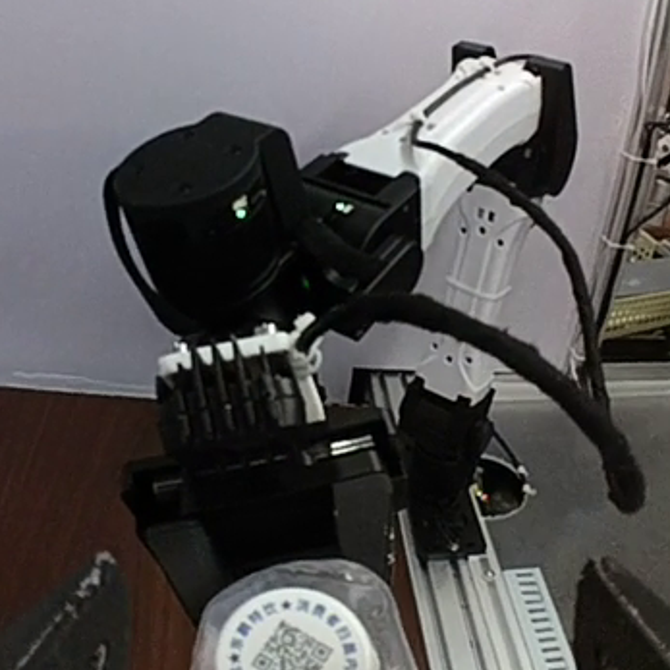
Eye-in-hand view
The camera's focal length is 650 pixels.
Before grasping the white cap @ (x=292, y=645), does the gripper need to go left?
Yep
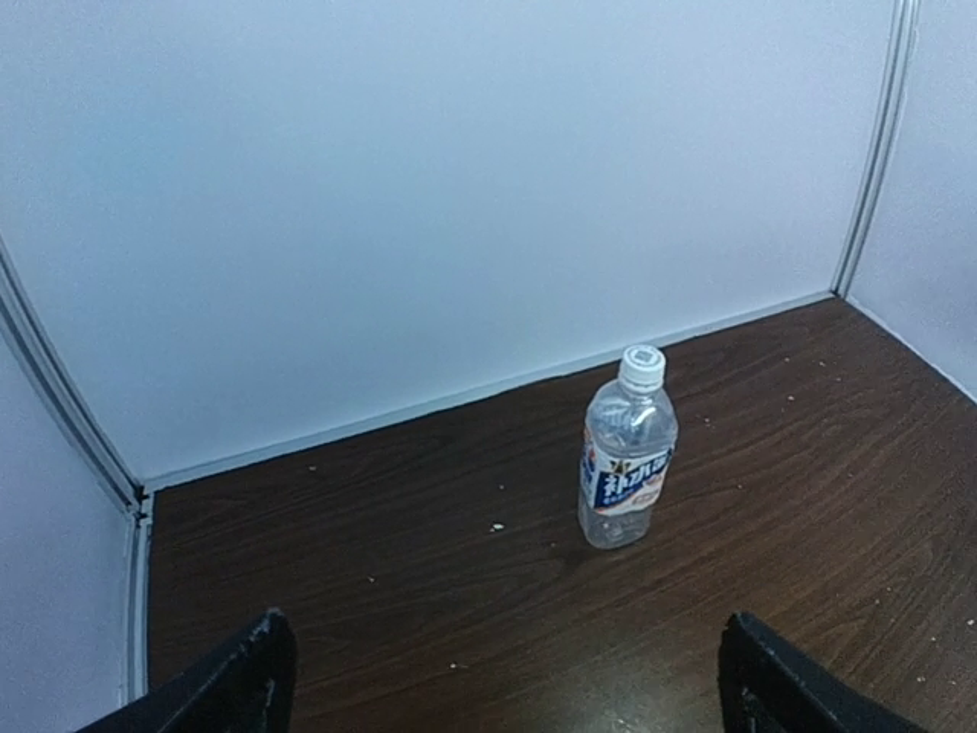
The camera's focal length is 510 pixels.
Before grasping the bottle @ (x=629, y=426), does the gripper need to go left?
Nope
